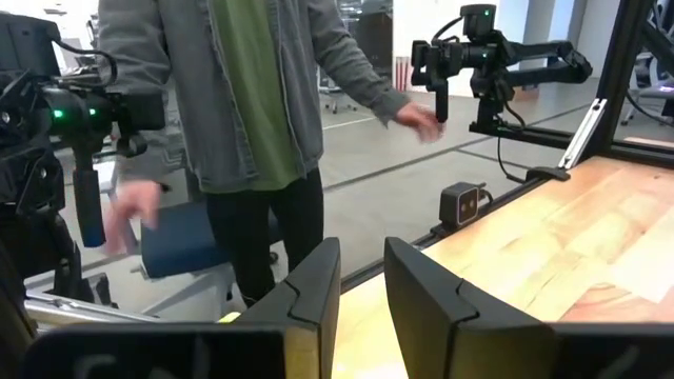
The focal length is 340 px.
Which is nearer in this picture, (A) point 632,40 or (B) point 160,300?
(A) point 632,40

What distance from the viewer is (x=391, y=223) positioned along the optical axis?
222.0 cm

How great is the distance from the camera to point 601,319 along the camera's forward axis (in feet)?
0.980

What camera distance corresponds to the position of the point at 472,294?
0.069 metres

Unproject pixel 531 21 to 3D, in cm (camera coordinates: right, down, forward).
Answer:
(264.0, -230.8, 453.5)

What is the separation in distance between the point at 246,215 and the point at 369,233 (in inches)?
52.51

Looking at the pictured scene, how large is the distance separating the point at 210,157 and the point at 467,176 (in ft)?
8.261

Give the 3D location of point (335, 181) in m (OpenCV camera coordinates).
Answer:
(0.004, -0.100, 2.943)

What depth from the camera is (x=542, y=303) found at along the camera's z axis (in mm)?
321

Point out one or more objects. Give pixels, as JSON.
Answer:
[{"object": "person", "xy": [254, 96]}]

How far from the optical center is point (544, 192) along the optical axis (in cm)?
53.5

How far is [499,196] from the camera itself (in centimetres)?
53.2

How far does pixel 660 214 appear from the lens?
454mm

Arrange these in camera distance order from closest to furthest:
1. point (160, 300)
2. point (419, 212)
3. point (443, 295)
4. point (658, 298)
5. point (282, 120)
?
point (443, 295) < point (658, 298) < point (282, 120) < point (160, 300) < point (419, 212)

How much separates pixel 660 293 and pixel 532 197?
21.8cm

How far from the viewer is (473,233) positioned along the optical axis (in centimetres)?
43.9

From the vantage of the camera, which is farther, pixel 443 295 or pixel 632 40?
pixel 632 40

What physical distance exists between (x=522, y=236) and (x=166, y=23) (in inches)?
28.03
